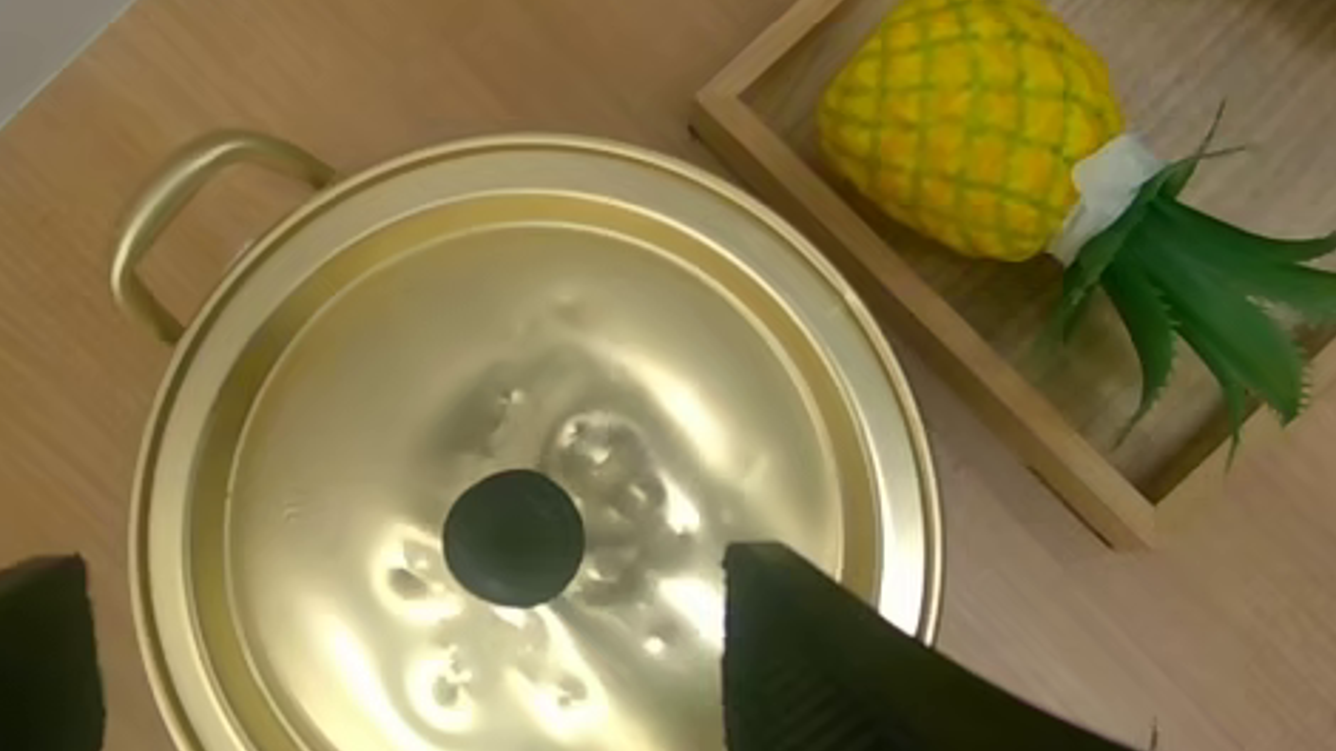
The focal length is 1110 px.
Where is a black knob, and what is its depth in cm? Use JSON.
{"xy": [515, 533], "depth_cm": 20.7}
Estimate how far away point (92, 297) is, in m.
0.328
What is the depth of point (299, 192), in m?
0.325
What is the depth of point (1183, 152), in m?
0.293
